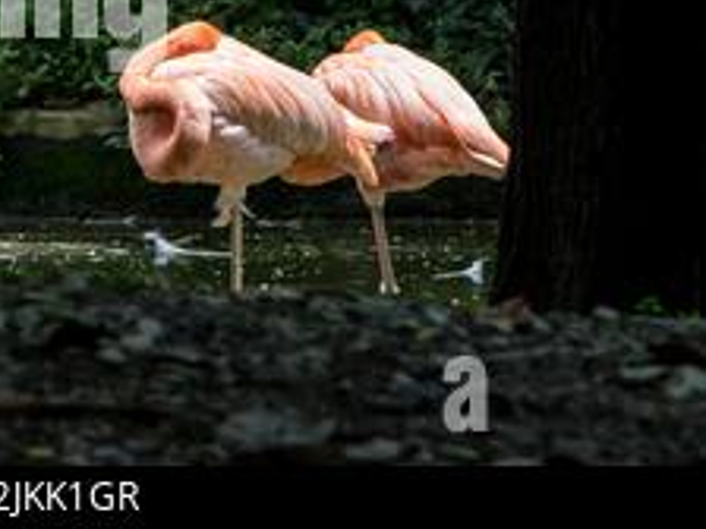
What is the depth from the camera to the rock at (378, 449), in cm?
591.8
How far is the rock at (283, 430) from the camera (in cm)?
598.0
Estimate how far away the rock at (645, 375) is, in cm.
688.5
